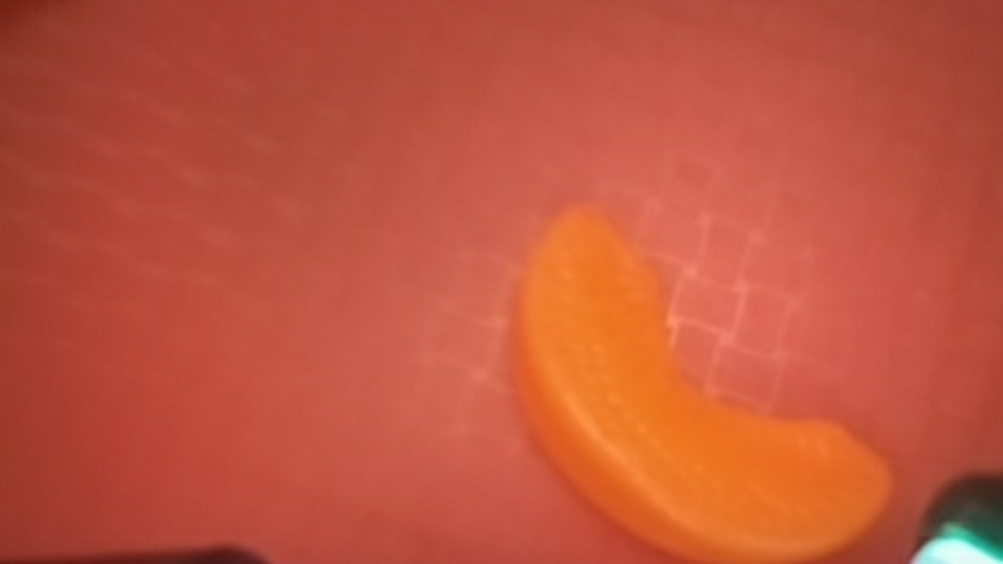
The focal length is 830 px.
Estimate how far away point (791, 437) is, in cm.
11.0
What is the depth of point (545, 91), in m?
0.13
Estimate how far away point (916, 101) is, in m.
0.13
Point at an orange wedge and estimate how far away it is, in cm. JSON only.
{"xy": [670, 409], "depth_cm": 10.8}
